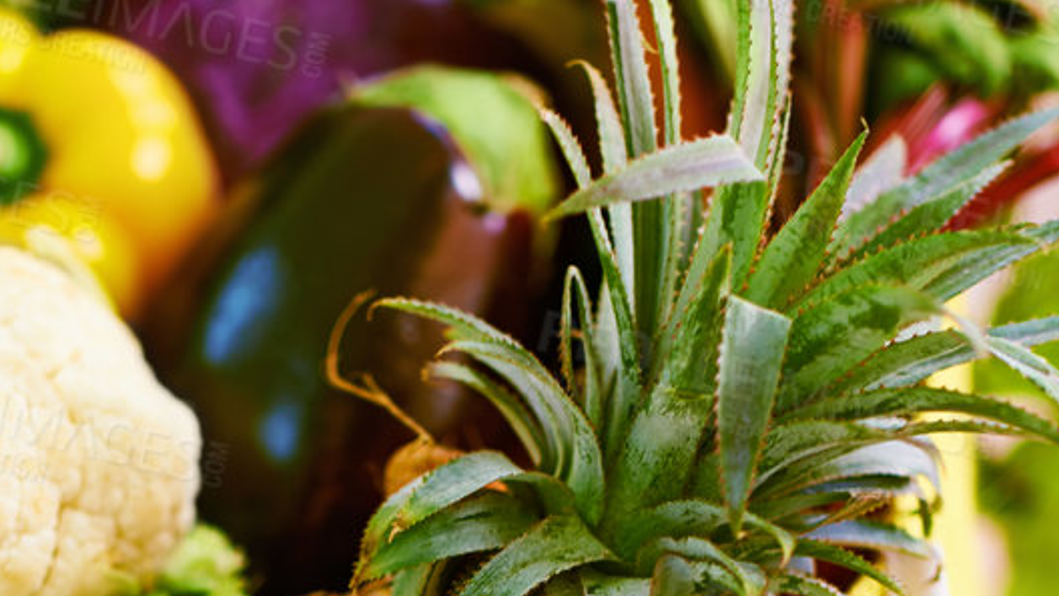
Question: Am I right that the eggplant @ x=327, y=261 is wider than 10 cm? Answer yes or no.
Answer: no

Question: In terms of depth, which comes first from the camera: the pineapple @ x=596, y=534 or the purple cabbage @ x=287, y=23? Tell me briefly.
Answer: It's the pineapple.

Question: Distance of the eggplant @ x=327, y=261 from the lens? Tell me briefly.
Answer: Looks like 92.0 cm.

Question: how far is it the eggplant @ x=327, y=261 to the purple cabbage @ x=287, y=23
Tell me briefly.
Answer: Close to 12.7 cm.

